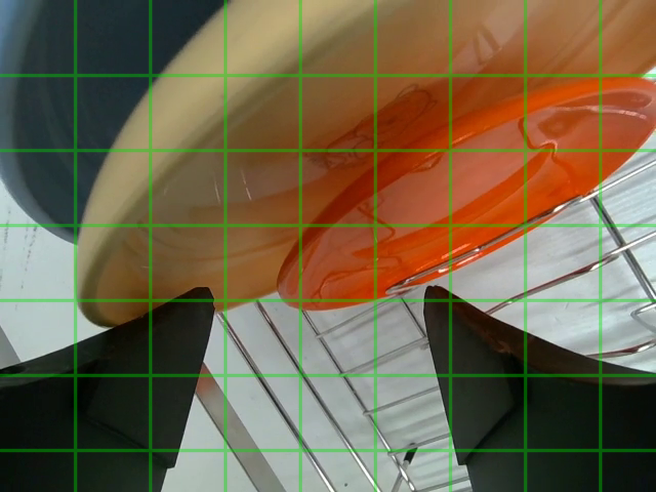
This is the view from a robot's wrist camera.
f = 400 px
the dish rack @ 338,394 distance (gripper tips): 0.165 metres
